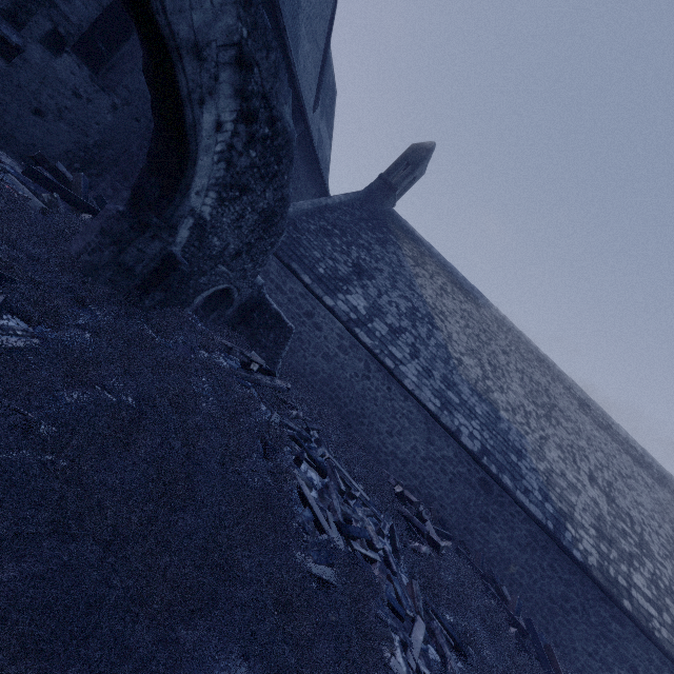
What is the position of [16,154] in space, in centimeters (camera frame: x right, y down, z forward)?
(-683, -389, 718)

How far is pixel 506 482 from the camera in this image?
11094 millimetres

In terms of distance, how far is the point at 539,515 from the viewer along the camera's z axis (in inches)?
432

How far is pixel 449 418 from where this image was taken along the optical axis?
11555mm

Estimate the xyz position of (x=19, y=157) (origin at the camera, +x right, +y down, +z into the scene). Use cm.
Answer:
(-684, -387, 726)

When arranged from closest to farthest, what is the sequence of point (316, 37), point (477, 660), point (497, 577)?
1. point (477, 660)
2. point (497, 577)
3. point (316, 37)

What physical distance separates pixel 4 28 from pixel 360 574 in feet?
30.7

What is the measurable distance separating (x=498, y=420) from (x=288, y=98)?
1223 cm

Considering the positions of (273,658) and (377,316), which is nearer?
(273,658)

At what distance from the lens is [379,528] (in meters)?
7.46

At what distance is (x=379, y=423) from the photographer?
11.8m

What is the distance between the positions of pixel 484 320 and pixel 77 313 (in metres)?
16.2

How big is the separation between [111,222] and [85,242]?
525 mm

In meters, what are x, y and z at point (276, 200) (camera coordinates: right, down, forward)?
(-1.26, -2.85, 7.03)

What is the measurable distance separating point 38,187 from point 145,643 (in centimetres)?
927

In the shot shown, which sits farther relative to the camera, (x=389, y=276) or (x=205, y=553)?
(x=389, y=276)

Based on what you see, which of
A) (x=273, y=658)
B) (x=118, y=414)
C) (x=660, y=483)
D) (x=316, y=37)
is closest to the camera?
(x=273, y=658)

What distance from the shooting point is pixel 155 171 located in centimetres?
527

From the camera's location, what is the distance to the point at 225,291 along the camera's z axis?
8.73 meters

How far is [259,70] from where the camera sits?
463 cm

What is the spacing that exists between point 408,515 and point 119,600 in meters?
8.02

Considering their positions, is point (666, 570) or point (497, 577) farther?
point (666, 570)

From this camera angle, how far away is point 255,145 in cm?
556
